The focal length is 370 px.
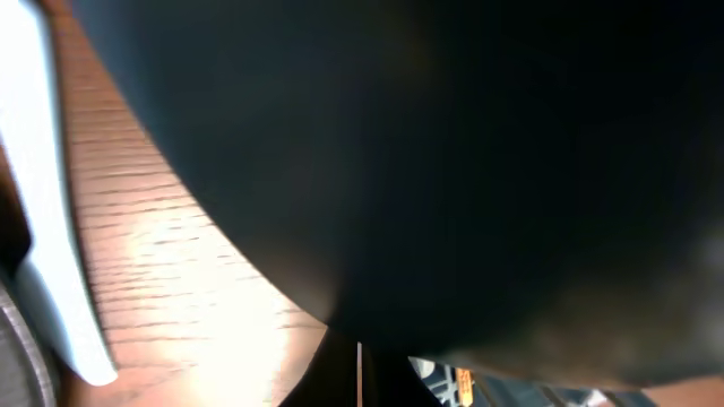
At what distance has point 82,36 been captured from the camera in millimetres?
136

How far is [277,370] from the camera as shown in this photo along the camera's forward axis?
20.7cm

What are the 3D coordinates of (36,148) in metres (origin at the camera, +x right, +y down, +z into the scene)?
(-0.126, -0.021, 0.143)

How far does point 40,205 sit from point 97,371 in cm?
8.9

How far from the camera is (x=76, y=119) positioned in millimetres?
144

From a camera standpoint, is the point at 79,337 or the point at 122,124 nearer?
the point at 122,124

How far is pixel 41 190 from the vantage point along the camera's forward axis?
14.9cm

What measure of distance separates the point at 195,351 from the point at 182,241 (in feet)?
0.206

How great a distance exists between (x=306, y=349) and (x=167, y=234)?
0.320 feet

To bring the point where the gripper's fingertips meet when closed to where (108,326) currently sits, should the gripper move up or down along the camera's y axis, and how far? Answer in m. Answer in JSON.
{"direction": "down", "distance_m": 0.025}

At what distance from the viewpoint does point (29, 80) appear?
0.134 metres

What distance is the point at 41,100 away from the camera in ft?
0.449

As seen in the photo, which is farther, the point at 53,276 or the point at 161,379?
the point at 161,379

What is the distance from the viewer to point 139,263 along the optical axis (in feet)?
0.556

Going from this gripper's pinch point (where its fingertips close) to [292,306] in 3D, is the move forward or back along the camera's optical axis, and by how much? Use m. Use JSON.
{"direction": "forward", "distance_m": 0.100}

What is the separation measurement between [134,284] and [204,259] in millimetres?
34

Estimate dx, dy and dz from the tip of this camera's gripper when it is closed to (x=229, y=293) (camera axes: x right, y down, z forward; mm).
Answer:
(-65, 11, 89)

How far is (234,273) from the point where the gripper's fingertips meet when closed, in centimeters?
10.6

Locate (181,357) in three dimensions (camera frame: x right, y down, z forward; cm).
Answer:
(-9.2, 8.1, 19.0)

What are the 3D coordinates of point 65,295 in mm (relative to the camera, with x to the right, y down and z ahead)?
(-133, 43, 165)

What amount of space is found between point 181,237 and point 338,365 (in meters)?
0.129

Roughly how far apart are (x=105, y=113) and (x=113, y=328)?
10.3 cm

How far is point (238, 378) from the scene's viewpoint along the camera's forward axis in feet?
0.663

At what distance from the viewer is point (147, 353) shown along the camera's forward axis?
185 mm
